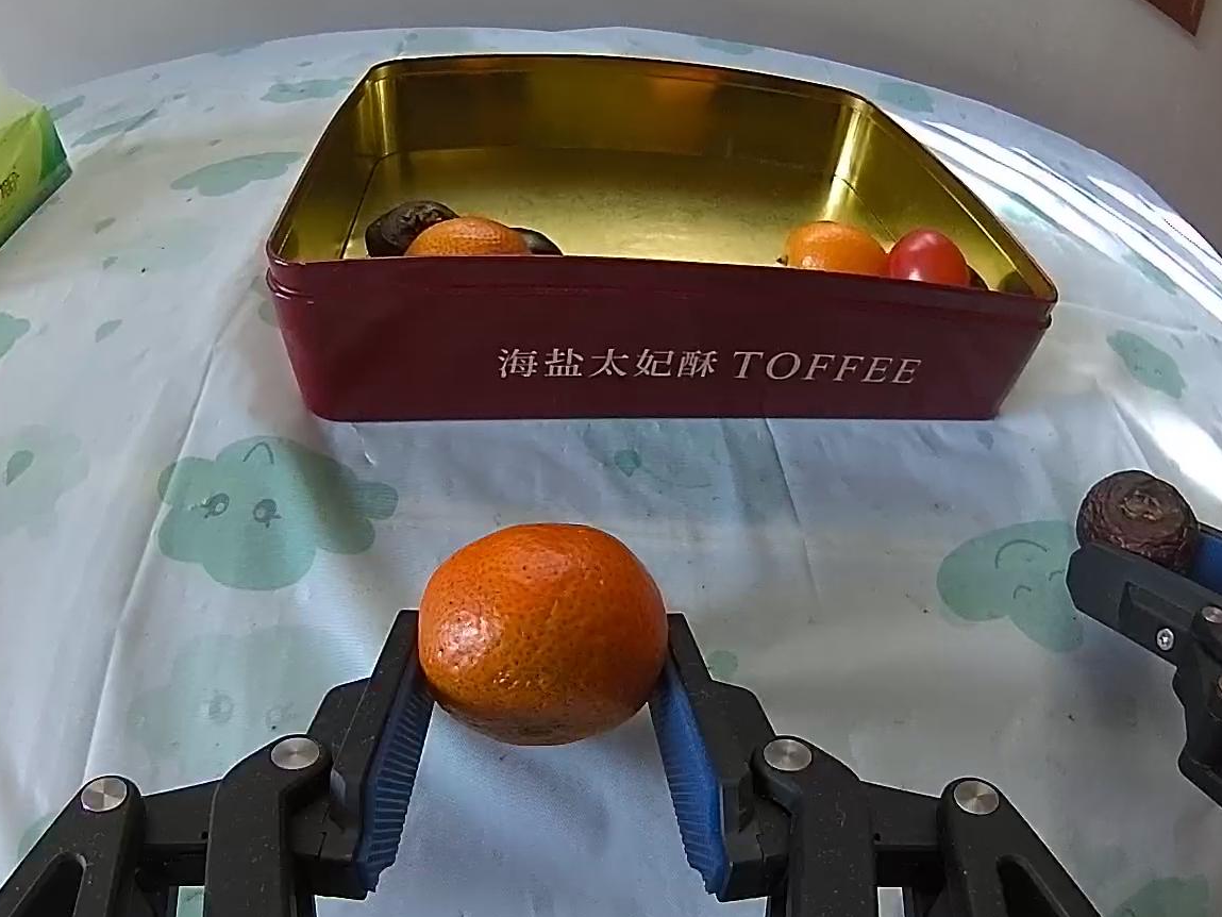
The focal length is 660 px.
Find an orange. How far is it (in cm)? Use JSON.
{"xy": [537, 623], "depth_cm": 9.2}
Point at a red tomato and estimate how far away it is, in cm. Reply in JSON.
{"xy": [927, 254], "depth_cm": 16.6}
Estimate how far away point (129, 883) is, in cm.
5.1
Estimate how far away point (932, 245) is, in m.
0.166
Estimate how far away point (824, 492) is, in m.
0.165
